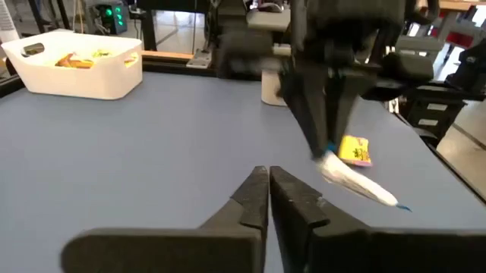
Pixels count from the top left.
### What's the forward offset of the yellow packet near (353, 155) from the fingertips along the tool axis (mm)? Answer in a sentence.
The remaining forward travel before the fingers are even with the yellow packet near (353, 155) is 211 millimeters.

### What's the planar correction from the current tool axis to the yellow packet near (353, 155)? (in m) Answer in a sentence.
The in-plane displacement from the gripper axis to the yellow packet near (353, 155) amounts to 0.137 meters right and 0.079 meters down.

